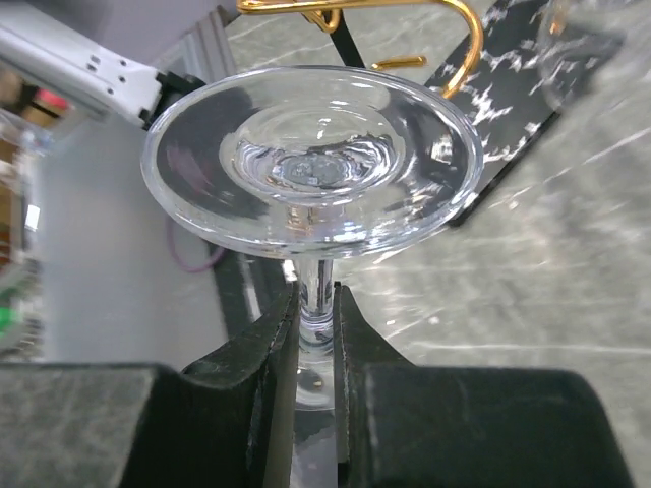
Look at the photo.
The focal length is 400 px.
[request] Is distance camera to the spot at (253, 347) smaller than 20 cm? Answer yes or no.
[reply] Yes
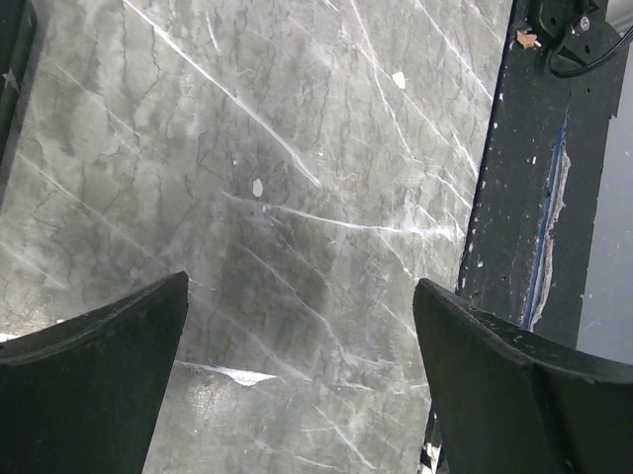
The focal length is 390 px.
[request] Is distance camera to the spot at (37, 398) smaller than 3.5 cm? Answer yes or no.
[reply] No
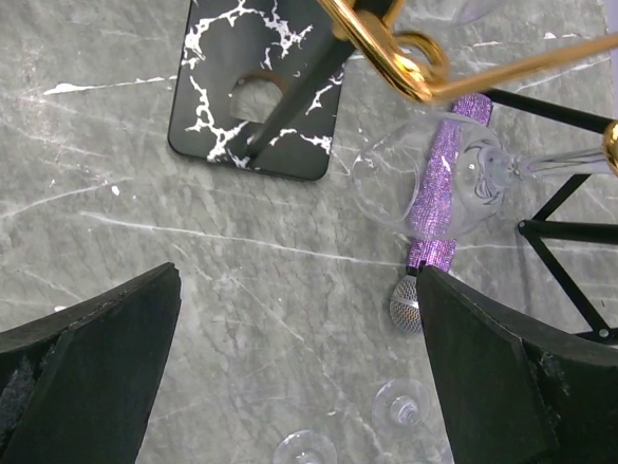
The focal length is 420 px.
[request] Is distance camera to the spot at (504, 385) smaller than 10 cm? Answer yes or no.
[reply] Yes
